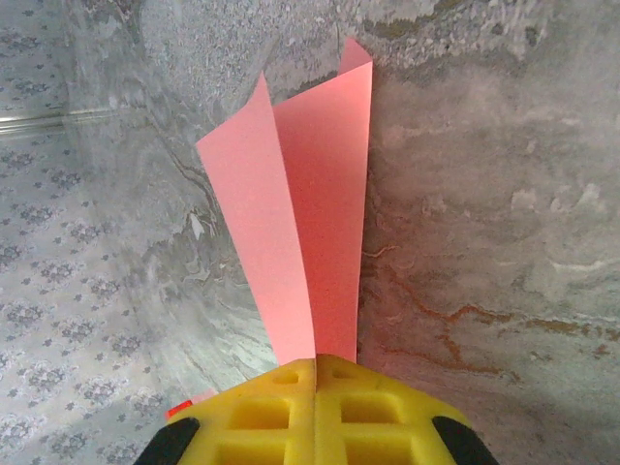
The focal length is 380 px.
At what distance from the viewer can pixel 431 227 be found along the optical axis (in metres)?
0.099

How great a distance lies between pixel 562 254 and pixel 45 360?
775 mm

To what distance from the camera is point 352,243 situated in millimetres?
121

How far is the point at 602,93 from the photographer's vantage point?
2.46 inches

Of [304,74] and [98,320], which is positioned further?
[98,320]

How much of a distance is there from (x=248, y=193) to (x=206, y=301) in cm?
17.6

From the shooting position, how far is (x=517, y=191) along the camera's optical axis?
0.257 feet

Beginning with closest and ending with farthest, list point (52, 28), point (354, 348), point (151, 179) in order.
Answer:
point (354, 348), point (151, 179), point (52, 28)

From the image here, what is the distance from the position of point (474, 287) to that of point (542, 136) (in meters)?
0.039

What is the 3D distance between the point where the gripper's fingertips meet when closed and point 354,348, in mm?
47

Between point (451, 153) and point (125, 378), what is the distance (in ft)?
2.454

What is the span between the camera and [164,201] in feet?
0.992

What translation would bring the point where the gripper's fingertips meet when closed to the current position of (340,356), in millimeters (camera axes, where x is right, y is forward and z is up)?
(10, 44, -9)

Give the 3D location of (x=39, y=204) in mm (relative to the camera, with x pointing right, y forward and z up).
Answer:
(-503, 693, 52)

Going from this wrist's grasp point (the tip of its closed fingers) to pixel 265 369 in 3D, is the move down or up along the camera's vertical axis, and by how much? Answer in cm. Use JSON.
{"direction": "down", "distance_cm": 4.8}

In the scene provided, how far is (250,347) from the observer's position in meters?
0.240

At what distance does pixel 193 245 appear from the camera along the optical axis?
0.901ft

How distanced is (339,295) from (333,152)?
0.160ft

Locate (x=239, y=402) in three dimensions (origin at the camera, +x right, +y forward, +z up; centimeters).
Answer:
(-1.3, 7.0, -3.2)

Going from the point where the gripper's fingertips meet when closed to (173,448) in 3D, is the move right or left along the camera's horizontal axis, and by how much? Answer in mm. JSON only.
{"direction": "left", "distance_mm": 22}

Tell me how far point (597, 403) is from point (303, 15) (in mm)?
124

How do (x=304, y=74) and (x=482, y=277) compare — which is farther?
(x=304, y=74)

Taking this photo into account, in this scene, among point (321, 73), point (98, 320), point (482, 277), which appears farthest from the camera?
point (98, 320)

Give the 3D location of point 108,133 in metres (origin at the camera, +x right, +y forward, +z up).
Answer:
(-0.216, 0.401, 0.107)

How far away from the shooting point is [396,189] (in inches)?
4.13

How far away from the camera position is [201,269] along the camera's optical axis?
0.906 feet

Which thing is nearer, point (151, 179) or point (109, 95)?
point (151, 179)
